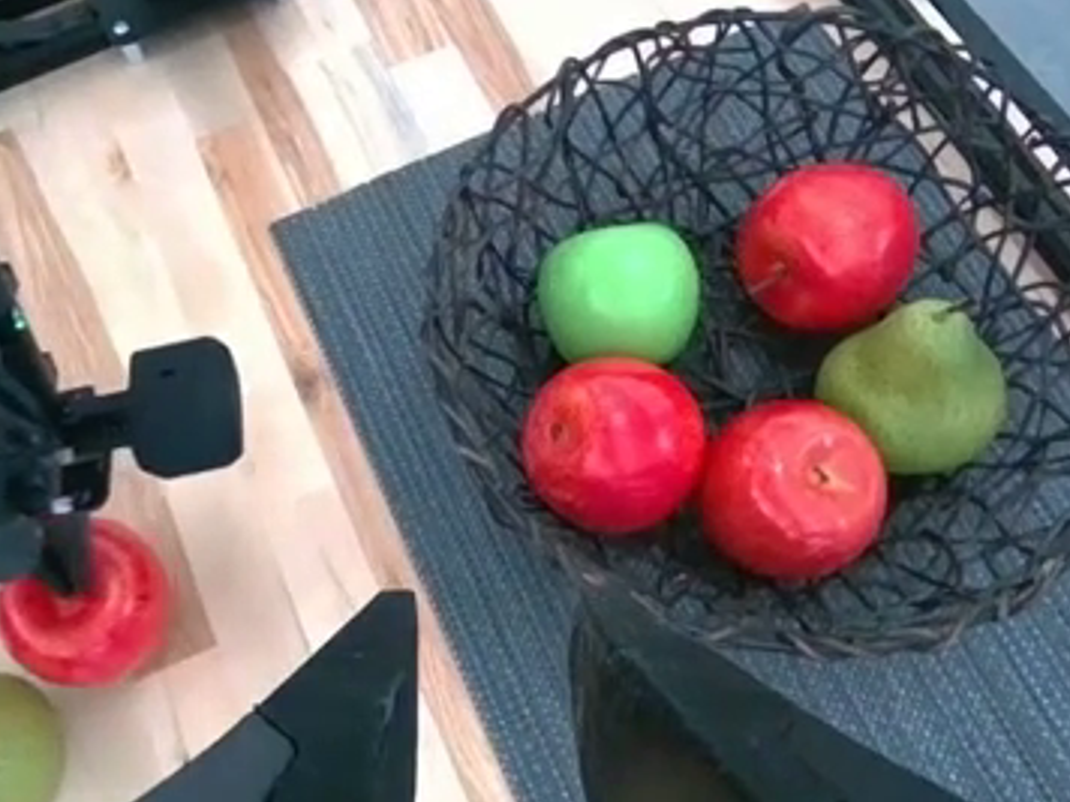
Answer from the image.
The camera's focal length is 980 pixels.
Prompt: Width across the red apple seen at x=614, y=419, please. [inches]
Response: 3.1

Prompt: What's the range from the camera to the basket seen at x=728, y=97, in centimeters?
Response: 53.9

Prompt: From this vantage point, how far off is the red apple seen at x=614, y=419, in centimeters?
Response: 43.1

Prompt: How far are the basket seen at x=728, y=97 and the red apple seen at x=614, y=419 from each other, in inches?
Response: 9.1

